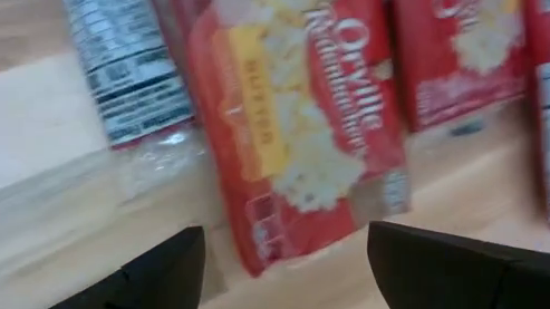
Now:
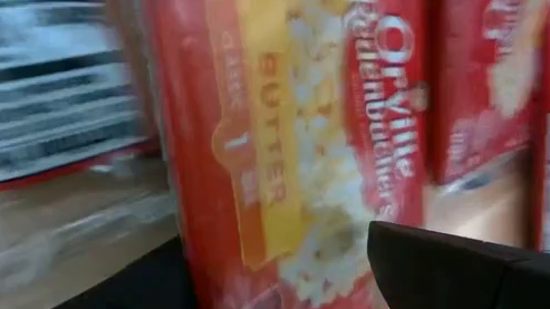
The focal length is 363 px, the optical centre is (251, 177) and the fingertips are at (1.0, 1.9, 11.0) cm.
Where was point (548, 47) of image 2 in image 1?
[528, 8]
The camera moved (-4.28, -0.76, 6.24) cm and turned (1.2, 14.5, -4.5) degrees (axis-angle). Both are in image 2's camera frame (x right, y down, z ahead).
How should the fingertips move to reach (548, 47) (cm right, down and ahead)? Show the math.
Same point in image 1: (528, 8)
Lens distortion: small
With the camera's turn undone = (528, 8) rotated by (-1.2, -14.5, 4.5) degrees = (412, 56)
Shift in x = 412 − 548 = -136 px
Pixels from centre = 412 − 251 = 161 px
Depth = (focal length × move right − pixels from centre × move ahead) / shift = (363 × (-4.28) − 161 × 6.24) / (-136) = (-1553.64 − 1004.64) / (-136) = -2558.28 / (-136) = 18.8 cm
Right of the camera ≈ 15.6 cm
Down from the camera ≈ -6.9 cm
Offset = (right, down, depth) − fingertips = (15.6, -6.9, 18.8) − (1.0, 1.9, 11.0) = (14.6, -8.8, 7.8) cm
If I closed now, would that point be between the fingertips? no
